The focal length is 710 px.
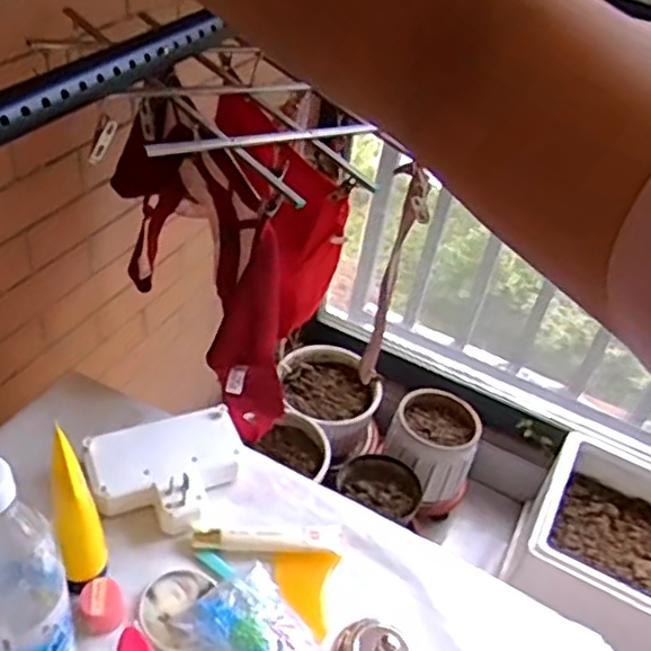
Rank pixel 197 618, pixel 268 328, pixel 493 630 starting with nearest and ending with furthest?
1. pixel 197 618
2. pixel 493 630
3. pixel 268 328

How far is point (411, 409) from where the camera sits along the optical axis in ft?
5.535

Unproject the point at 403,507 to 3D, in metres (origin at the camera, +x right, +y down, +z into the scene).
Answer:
(0.162, 0.386, 1.538)

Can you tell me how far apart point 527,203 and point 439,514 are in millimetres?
1534

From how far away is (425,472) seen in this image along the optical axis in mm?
1602

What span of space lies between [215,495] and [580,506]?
1113mm

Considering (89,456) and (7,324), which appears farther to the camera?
(7,324)

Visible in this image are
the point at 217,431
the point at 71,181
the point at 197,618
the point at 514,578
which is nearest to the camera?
the point at 197,618

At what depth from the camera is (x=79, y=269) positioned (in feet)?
3.056

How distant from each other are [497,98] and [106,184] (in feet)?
2.384

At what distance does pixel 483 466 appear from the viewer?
1769 mm

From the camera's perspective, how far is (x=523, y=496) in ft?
5.908

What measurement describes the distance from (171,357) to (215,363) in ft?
1.768

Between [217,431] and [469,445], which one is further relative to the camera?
[469,445]

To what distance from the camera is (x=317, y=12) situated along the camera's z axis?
249 mm

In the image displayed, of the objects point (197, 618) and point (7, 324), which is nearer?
point (197, 618)

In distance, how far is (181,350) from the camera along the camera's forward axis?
1.259 m

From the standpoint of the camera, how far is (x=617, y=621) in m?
1.286

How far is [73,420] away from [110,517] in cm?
11.7

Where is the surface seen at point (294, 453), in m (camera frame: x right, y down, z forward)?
(-0.069, 0.271, 1.515)

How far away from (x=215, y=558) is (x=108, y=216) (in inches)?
19.68

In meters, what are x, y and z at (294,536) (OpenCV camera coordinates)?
(-0.028, 0.180, 0.609)

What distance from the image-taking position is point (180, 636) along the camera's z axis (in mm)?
534
